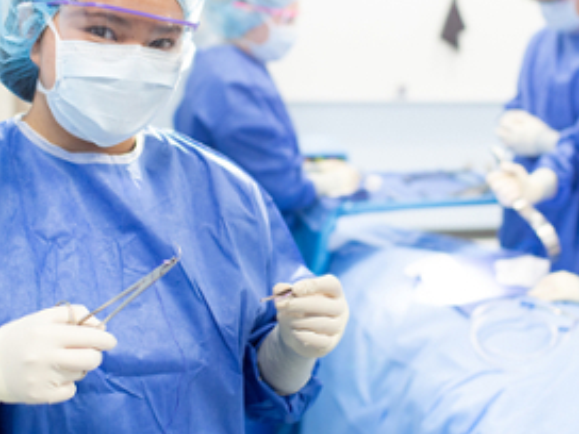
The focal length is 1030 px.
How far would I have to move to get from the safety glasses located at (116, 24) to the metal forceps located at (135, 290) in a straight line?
Just about 272 millimeters.
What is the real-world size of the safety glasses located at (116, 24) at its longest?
It measures roughly 179 millimeters.
